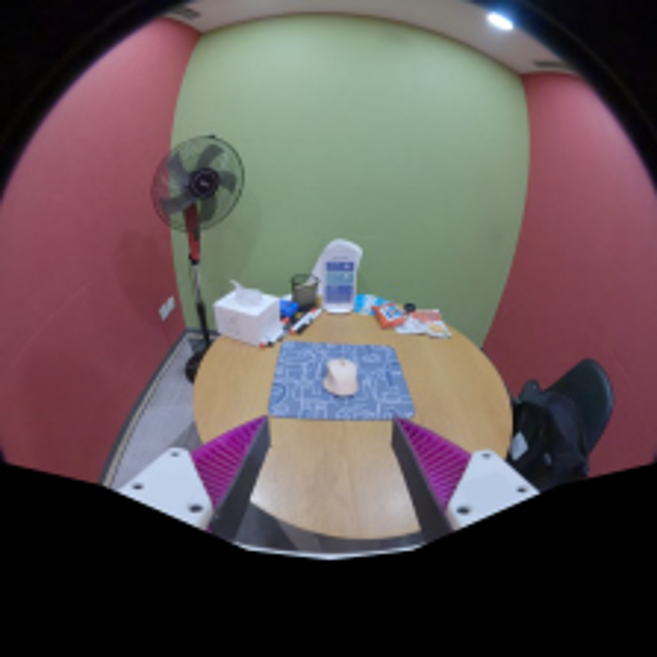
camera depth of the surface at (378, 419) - 479 millimeters
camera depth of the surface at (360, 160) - 1218 millimeters
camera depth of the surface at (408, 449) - 115 millimeters
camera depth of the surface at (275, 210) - 1378 millimeters
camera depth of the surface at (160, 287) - 1405 millimeters
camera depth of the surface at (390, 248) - 1510 millimeters
